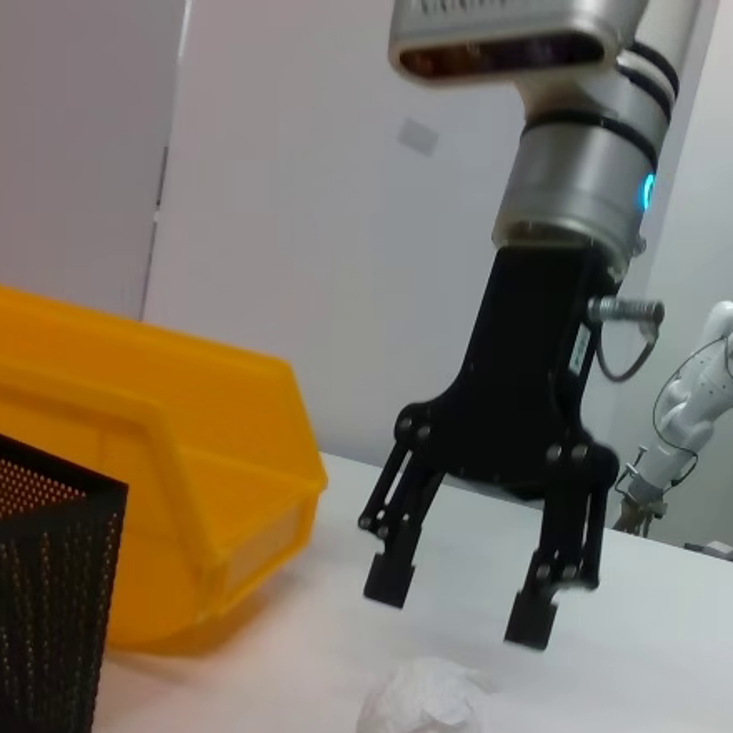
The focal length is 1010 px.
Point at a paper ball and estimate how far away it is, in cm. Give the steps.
Location: (422, 728)
Edges: (357, 728), (482, 728)
Apparent size = 482 − 357 = 125 px
True size ≈ 4.6 cm
Distance from the camera = focal length × true size / apparent size = 1010 × 4.6 / 125 = 37.2 cm
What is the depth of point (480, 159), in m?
0.81
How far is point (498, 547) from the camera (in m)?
0.70
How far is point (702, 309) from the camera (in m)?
2.55
